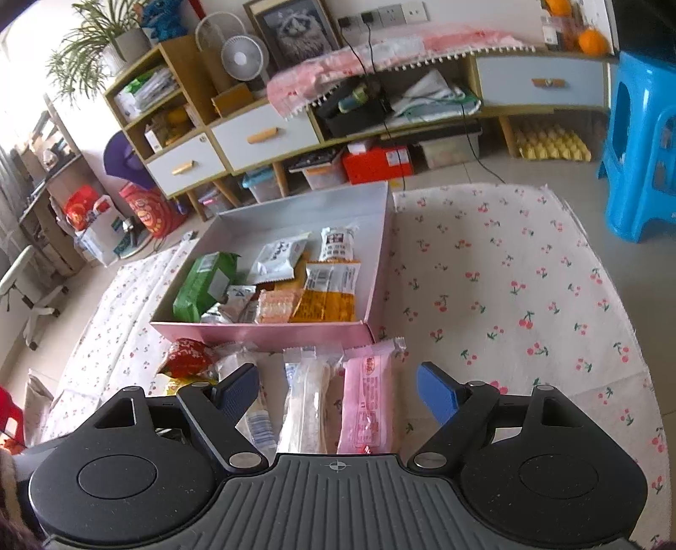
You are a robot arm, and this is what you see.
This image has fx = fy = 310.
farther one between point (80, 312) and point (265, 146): point (80, 312)
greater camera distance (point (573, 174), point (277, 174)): point (277, 174)
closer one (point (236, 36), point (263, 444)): point (263, 444)
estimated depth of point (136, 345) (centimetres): 36.4
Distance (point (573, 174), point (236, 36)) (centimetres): 120.8
